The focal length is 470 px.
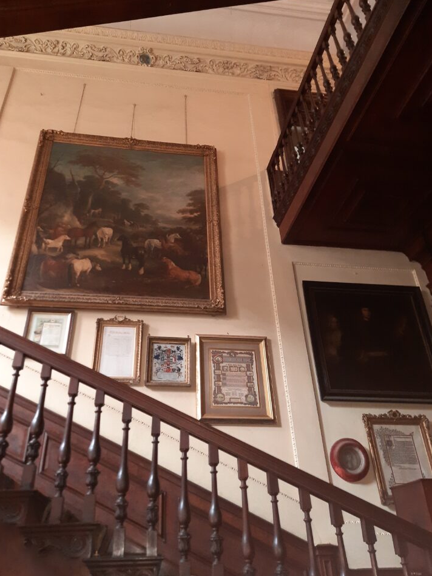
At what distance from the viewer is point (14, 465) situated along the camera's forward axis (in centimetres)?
350

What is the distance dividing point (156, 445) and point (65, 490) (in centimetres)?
126

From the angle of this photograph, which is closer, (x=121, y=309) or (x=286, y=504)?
(x=286, y=504)

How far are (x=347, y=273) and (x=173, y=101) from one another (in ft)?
11.1

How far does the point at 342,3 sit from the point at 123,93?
3.17m

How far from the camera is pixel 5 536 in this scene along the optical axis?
2386 mm

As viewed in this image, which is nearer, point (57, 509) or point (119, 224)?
point (57, 509)

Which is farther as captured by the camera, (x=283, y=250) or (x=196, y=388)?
(x=283, y=250)

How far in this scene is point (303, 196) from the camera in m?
4.64

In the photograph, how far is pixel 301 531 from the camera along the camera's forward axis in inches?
143

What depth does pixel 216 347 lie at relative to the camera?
4.41 metres

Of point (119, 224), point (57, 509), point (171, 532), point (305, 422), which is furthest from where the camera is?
point (119, 224)

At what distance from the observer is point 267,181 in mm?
5809

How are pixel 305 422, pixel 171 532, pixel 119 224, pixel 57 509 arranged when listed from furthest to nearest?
pixel 119 224
pixel 305 422
pixel 171 532
pixel 57 509

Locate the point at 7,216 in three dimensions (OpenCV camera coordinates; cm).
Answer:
(-221, -76, 493)

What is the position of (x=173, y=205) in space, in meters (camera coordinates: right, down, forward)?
(-0.49, -0.95, 5.39)

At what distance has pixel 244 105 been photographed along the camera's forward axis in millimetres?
6615

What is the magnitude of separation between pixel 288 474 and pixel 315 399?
72.0 inches

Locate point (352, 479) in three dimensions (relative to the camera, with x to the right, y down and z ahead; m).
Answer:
(1.15, 1.61, 3.92)

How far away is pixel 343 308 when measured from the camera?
4892 millimetres

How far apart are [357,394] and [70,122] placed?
15.4 ft

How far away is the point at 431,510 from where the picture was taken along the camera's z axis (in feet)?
9.73

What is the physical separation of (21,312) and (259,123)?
4.03m
